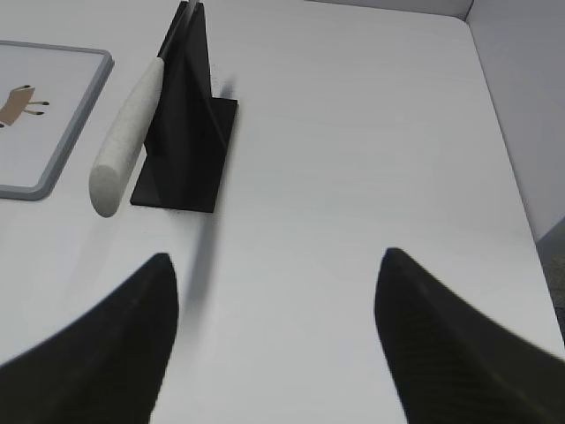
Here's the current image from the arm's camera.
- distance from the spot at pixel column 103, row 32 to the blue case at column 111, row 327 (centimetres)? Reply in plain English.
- No blue case in view, so I can't say.
- From the camera's point of view, is the spot at pixel column 388, row 388 more than 20 cm away? (yes/no)
- yes
- State how much farther from the camera the spot at pixel column 13, row 41 is than the spot at pixel column 335, row 306. In centimetres, please. Reply in plain English.
- Subtracting the depth of the spot at pixel column 335, row 306 from that of the spot at pixel column 13, row 41 gives 16.2 cm.
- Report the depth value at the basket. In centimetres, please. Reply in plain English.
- I can't tell, because I don't see any basket.
